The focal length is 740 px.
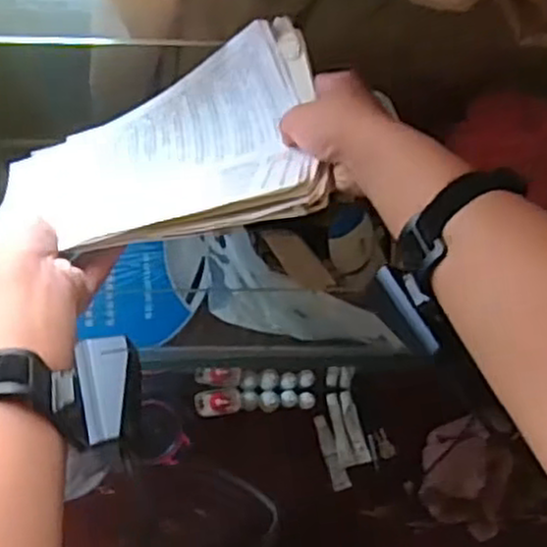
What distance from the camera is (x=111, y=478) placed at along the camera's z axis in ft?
2.973

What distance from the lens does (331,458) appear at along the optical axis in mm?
939

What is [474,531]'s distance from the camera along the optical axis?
898 mm

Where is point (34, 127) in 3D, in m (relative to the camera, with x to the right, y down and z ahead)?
(-0.315, -0.189, 0.987)

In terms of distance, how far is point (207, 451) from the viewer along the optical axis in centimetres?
92.4

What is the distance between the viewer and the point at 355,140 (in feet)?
1.578

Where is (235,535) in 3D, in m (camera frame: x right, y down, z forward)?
(-0.051, 0.345, 0.936)

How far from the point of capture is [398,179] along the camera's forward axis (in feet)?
1.487

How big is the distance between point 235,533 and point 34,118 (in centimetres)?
60.5

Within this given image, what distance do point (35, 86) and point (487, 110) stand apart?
22.15 inches

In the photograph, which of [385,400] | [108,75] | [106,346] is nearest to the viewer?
[106,346]

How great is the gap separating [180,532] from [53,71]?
2.029ft

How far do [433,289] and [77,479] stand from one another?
0.642 metres

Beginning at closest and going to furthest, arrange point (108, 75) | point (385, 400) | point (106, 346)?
point (106, 346), point (108, 75), point (385, 400)

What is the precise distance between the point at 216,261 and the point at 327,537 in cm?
38.8

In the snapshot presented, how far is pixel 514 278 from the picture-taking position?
0.356 m

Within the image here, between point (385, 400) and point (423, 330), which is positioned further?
point (385, 400)

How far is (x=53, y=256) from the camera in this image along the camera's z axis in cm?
49.1

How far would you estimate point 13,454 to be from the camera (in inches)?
13.32

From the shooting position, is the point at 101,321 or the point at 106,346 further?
the point at 101,321

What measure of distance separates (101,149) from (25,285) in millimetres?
271

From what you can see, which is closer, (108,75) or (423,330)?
(423,330)

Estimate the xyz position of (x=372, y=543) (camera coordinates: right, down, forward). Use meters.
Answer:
(0.129, 0.355, 0.937)
